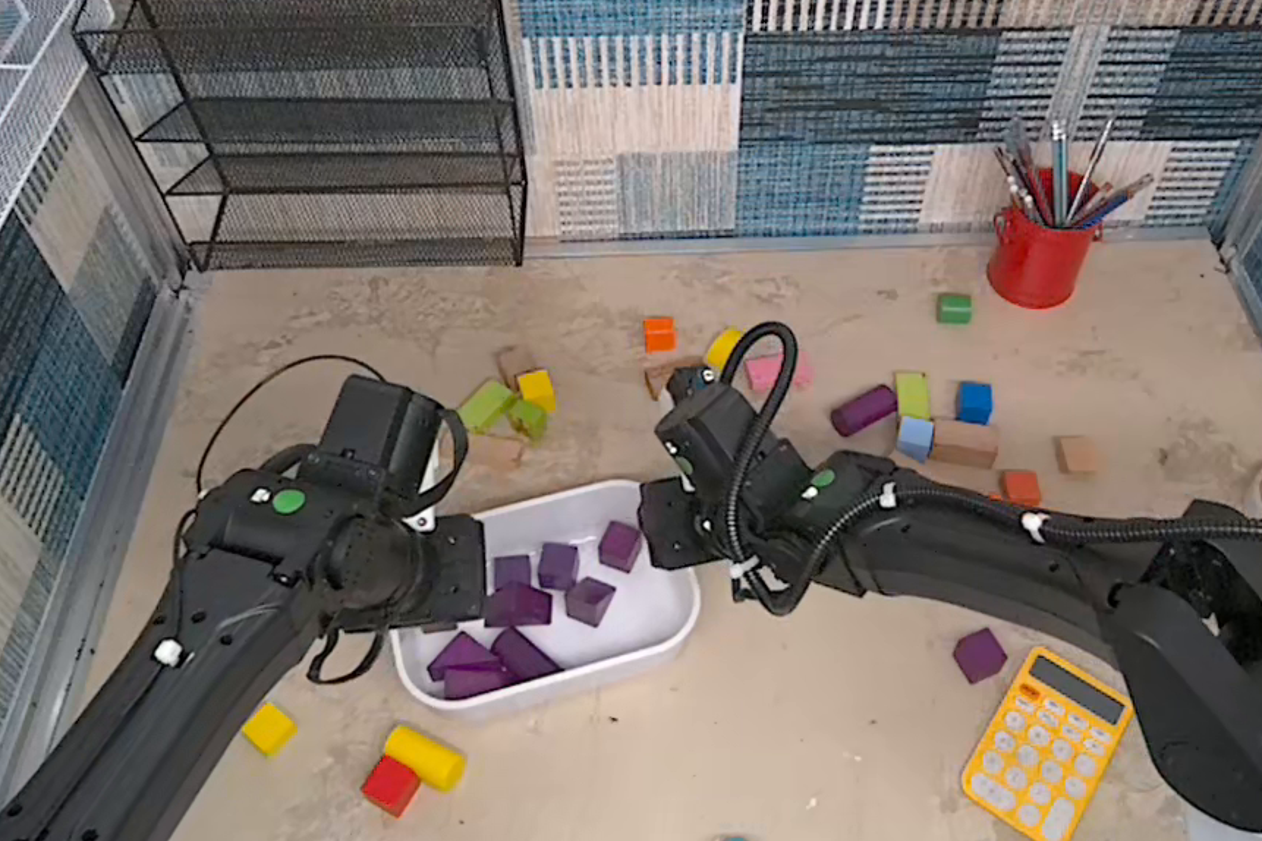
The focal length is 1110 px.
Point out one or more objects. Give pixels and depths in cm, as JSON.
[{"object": "purple cube by calculator", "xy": [982, 662], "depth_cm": 91.5}, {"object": "yellow cylinder block", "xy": [444, 768], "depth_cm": 85.5}, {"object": "red cube block", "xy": [392, 786], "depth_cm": 85.9}, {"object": "yellow calculator", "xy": [1042, 761], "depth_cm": 86.2}, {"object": "lime green brick", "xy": [487, 403], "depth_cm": 108.8}, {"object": "red pen cup", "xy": [1037, 267], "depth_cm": 116.8}]
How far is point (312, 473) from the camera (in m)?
0.617
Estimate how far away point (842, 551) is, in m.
0.651
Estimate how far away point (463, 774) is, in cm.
87.3
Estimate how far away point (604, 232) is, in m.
1.259
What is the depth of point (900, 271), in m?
1.219
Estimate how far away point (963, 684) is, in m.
0.916
